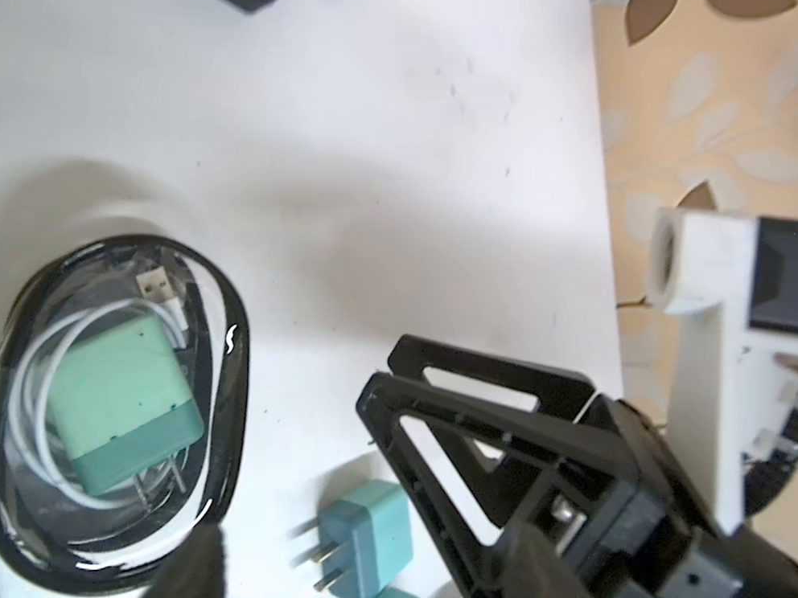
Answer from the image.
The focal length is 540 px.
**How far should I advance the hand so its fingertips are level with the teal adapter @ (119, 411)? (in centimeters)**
Roughly 7.5 cm

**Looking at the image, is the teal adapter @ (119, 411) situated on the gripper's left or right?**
Left

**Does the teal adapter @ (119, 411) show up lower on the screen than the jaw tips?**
No

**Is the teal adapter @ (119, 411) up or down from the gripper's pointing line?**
Down

